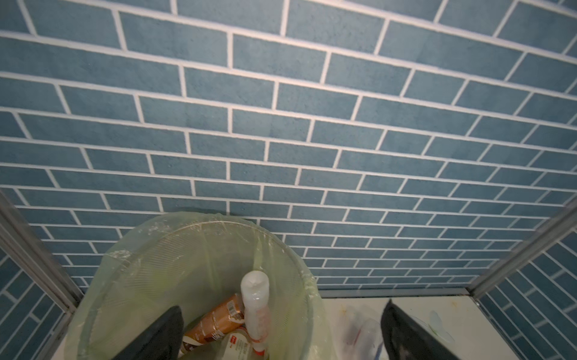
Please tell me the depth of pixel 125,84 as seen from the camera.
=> 10.5 in
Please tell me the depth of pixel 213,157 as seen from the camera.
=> 13.4 in
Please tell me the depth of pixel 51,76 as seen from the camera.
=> 10.0 in
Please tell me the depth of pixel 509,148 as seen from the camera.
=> 15.1 in
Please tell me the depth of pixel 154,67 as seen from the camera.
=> 10.2 in
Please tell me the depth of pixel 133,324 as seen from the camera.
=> 11.5 in
